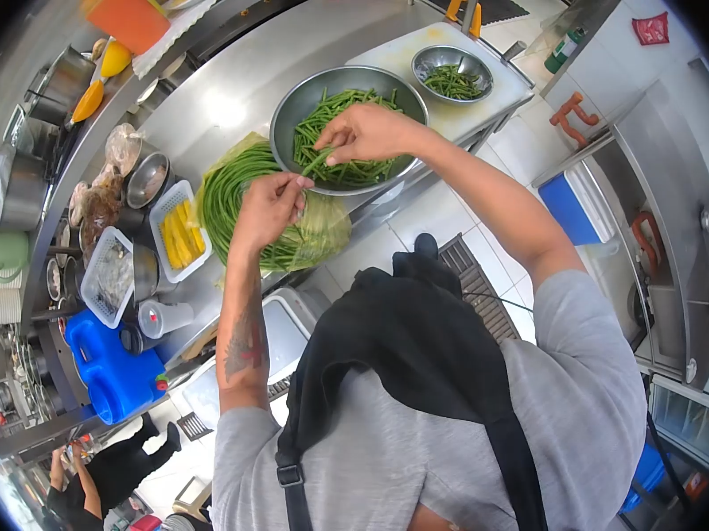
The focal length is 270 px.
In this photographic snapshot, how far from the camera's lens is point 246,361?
355 millimetres

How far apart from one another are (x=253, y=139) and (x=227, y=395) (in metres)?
0.576

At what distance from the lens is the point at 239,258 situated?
31.5 cm

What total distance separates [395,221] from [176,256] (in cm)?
105.8

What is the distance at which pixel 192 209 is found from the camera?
54.4 cm

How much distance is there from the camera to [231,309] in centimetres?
33.2

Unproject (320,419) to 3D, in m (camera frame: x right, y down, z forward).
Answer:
(-0.033, 0.150, 0.232)

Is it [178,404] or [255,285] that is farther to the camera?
[178,404]

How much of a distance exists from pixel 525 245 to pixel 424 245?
3.462ft

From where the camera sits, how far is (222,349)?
34.4 centimetres

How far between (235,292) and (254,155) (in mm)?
390

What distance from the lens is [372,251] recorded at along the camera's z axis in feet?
4.681

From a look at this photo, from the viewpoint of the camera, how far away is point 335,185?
557 millimetres

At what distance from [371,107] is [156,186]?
0.665 metres

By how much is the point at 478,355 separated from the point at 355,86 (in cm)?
58.6

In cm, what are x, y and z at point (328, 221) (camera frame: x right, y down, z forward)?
(-5.4, -9.1, 56.0)

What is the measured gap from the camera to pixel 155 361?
1.956 feet

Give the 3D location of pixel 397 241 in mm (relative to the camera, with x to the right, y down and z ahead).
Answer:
(223, -126, 1395)

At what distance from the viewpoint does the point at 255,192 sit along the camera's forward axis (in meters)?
0.319
